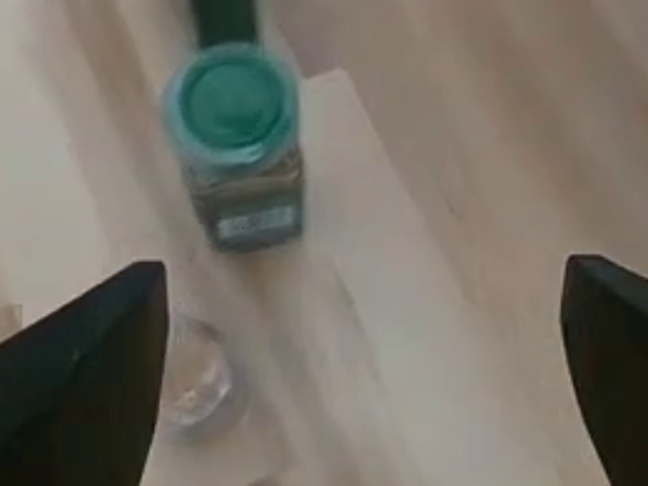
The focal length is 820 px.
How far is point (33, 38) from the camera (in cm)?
40.3
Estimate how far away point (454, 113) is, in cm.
38.5
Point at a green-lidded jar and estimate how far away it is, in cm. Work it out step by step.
Location: (233, 108)
Edges: (177, 151), (297, 142)
Size in the image = √((297 − 177)² + (151 − 142)²) = 120 px
Physical size ≈ 3.9 cm
Distance = focal length × physical size / size in the image = 820 × 3.9 / 120 = 26.6 cm
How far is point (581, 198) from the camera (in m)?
0.368
